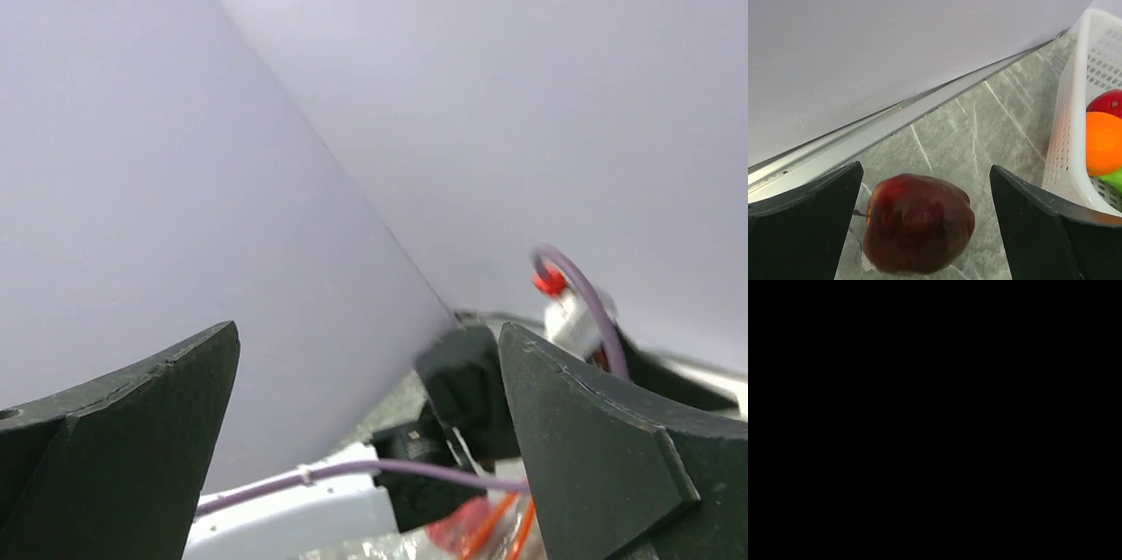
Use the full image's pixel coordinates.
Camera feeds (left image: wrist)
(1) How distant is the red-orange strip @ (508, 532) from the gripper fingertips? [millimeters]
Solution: I'd put it at 449 mm.
